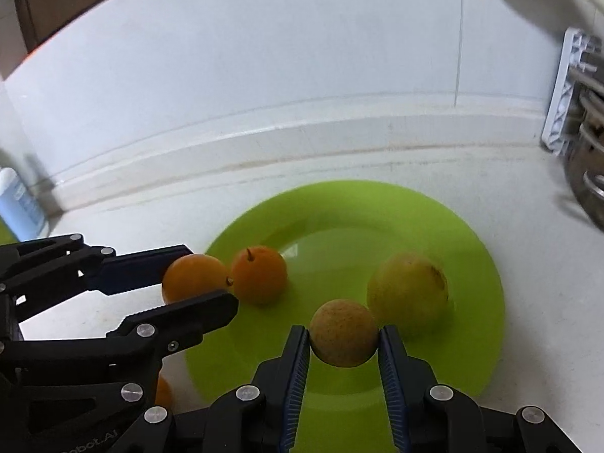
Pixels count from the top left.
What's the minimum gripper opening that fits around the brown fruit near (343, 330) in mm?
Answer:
I'd estimate 25 millimetres.
